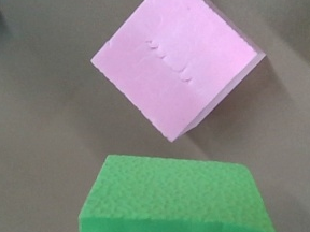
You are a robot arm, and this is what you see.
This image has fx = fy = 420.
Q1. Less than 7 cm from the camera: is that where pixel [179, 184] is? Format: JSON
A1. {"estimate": false}

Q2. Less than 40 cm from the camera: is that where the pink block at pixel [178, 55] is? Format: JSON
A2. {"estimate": true}

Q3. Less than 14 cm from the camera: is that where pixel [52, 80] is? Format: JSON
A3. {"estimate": false}

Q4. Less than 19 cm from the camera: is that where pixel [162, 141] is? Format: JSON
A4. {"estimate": false}

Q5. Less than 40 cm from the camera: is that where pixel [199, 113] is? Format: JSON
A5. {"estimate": true}

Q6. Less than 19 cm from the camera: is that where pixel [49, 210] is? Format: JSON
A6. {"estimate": false}

